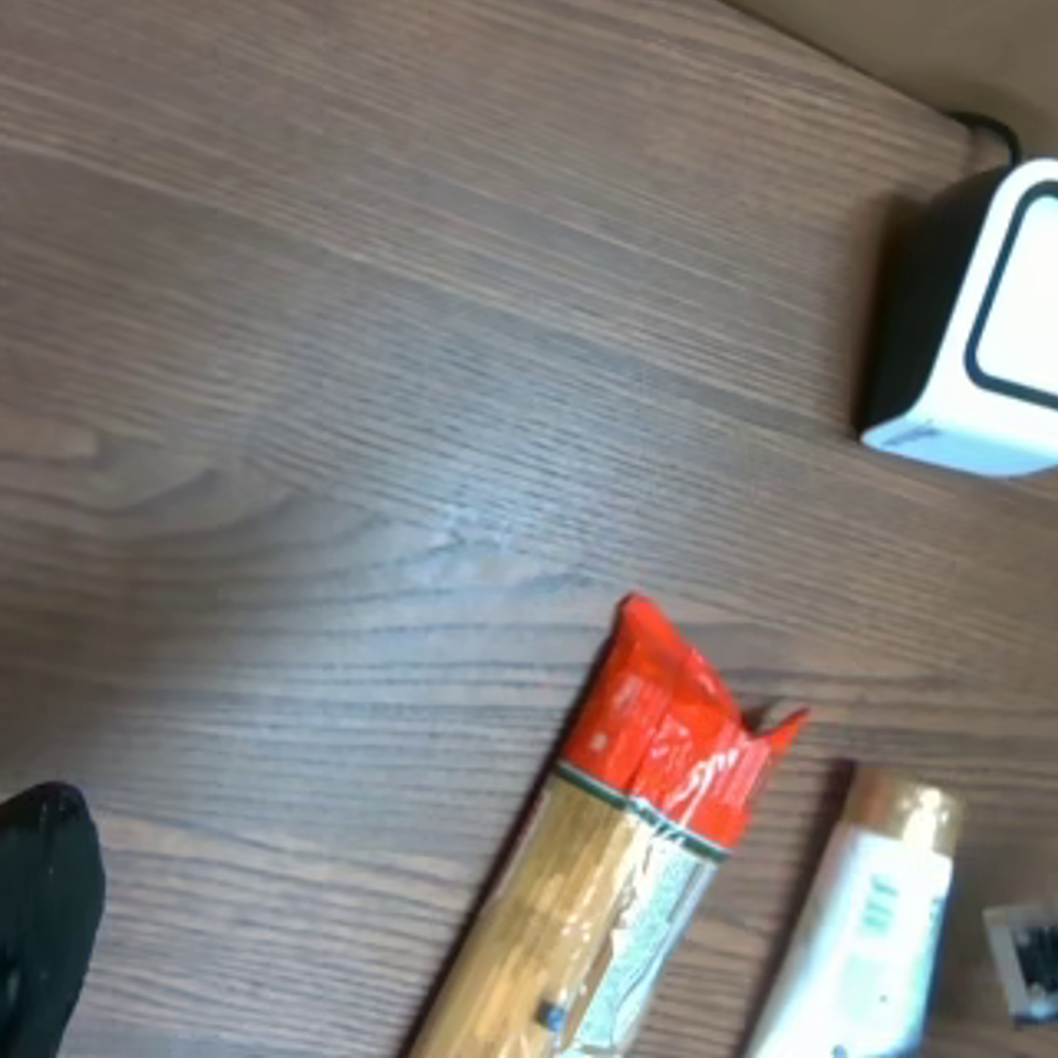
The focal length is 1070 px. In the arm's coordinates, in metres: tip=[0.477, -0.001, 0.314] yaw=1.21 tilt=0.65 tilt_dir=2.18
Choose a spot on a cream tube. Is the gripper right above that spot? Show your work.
Cream tube: pixel (855, 973)
Where the gripper would land: (288, 612)
Error right in the picture ~ 0.221 m
Error up in the picture ~ -0.146 m
Picture right, in the arm's axes = (cos(yaw), sin(yaw)) = (cos(1.21), sin(1.21)) = (0.353, 0.936)
Picture up, in the arm's axes = (-sin(yaw), cos(yaw)) = (-0.936, 0.353)
Move = error right * picture right + error up * picture up = 0.221 * (0.353, 0.936) + (-0.146) * (-0.936, 0.353) = (0.215, 0.155) m
New position = tip + move = (0.477, -0.001) + (0.215, 0.155) = (0.692, 0.154) m
Distance to move = sqrt(0.215**2 + 0.155**2) = 0.265 m
Lined up (within 0.02 m)? 0.265 >= 0.02, so no
